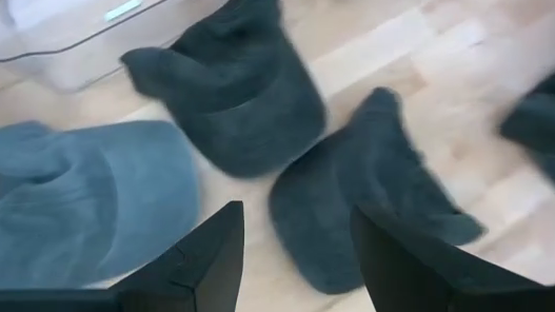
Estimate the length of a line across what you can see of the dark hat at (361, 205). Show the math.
Actual span ≈ 17.7 cm
Edge pixels: (289, 252), (422, 166)
Span in pixels = √((422 − 289)² + (252 − 166)²) = 158 px
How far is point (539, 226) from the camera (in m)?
0.40
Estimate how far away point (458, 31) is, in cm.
43.9
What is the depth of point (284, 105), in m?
0.36
